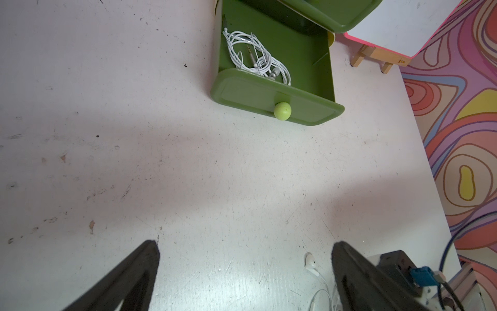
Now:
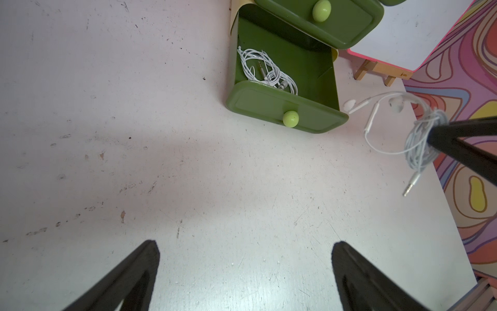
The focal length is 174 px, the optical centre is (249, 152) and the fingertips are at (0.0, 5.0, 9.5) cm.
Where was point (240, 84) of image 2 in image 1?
[225, 72]
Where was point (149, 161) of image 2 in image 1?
[122, 162]
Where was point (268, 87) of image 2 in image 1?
[256, 77]
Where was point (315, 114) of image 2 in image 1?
[309, 106]
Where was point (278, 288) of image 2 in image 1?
[268, 291]
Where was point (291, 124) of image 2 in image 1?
[283, 117]
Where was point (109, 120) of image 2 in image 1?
[70, 116]
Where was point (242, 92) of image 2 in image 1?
[228, 81]
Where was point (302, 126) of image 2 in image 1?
[295, 118]
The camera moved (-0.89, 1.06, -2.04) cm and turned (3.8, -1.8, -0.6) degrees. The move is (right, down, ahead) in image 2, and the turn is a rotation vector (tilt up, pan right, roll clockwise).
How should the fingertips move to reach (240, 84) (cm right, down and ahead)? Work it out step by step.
In image 1: (225, 72)
Lens distortion: small
Corrected for the turn = (225, 72) rotated by (-3.8, 1.8, 0.6) degrees = (232, 86)
Shift in x = 232 - 240 = -8 px, too small to triangulate
Depth: about 20.8 cm
Right of the camera: about -1.1 cm
Down from the camera: about -7.7 cm
From the fingertips = (right, down, depth) - fingertips = (-1.1, -7.7, 20.8) - (0.0, 5.0, 9.5) = (-1.1, -12.7, 11.3) cm
Between the fingers? no
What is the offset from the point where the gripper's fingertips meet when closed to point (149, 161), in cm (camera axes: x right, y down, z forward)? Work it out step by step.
In image 1: (122, 162)
Lens distortion: small
Corrected for the turn = (122, 162) rotated by (-3.8, 1.8, 0.6) degrees = (129, 172)
Shift in x = 129 - 149 = -20 px
Pixels from centre = 129 - 249 = -120 px
Depth = (focal length * move right - pixels from centre * move ahead) / shift = (174 * (-0.89) - (-120) * (-2.04)) / (-20) = (-154.86 - 244.8) / (-20) = -399.66 / (-20) = 20.0 cm
Right of the camera = (x - centre x) * depth / focal length = (149 - 249) * 20.0 / 174 = -11.5 cm
Down from the camera = (y - centre y) * depth / focal length = (161 - 152) * 20.0 / 174 = 1.0 cm
From the fingertips = (right, down, depth) - fingertips = (-11.5, 1.0, 20.0) - (0.0, 5.0, 9.5) = (-11.5, -4.0, 10.5) cm
Between the fingers? no
